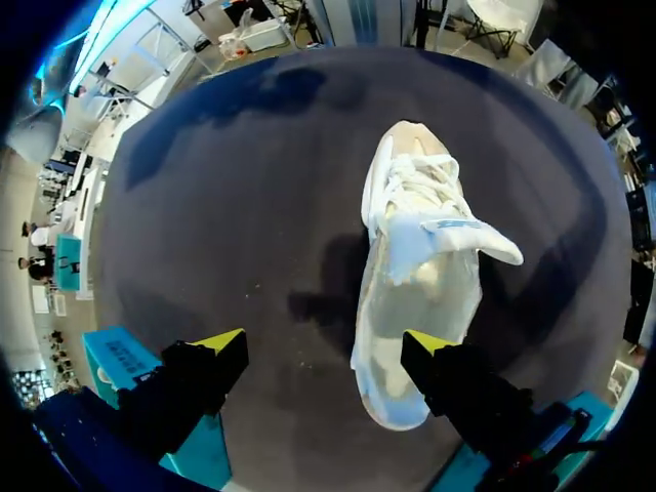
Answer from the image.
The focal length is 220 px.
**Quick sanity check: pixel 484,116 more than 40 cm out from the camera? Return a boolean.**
false

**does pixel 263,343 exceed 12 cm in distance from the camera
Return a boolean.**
true

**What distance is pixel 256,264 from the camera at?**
26.4 cm

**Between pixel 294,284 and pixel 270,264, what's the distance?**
4.0 cm

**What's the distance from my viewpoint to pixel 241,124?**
29.0 cm

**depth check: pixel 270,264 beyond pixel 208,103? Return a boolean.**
false

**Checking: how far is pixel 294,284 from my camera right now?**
25.2 cm

